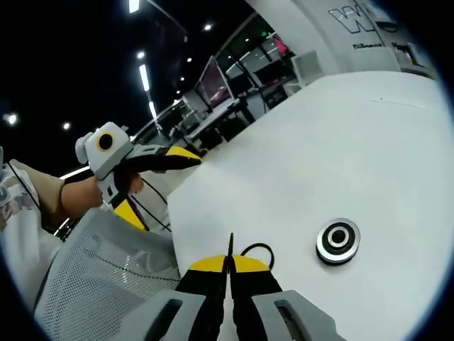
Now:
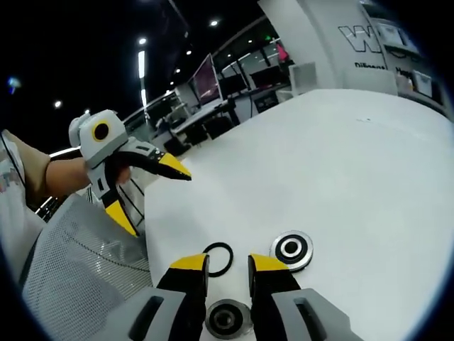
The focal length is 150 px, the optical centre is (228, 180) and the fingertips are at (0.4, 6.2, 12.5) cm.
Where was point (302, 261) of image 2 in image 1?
[350, 251]
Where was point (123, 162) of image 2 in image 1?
[132, 169]
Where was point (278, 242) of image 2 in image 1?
[324, 232]
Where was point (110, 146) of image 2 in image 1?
[116, 155]
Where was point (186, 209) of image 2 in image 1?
[213, 212]
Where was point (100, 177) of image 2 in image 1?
[109, 186]
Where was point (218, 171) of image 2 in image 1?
[241, 170]
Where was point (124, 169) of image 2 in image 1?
[135, 177]
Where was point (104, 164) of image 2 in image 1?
[113, 173]
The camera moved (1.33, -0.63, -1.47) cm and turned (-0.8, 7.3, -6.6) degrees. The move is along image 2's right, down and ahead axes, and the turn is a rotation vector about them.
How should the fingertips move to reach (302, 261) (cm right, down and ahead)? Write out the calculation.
In image 1: (350, 251)
Lens distortion: too large to triangulate
Depth by eye ~ 10.7 cm
Right of the camera ~ 6.5 cm
Down from the camera ~ 7.1 cm
From the fingertips = (right, down, depth) - fingertips = (6.5, 7.1, 10.7) - (0.4, 6.2, 12.5) = (6.1, 0.9, -1.8) cm
Between the fingers? no
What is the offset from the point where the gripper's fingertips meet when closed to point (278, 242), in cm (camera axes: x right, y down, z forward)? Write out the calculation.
In image 1: (324, 232)
Lens distortion: too large to triangulate
Depth by eye ~ 13.1 cm
Right of the camera ~ 4.8 cm
Down from the camera ~ 6.0 cm
From the fingertips = (right, down, depth) - fingertips = (4.8, 6.0, 13.1) - (0.4, 6.2, 12.5) = (4.4, -0.2, 0.6) cm
Between the fingers? maybe
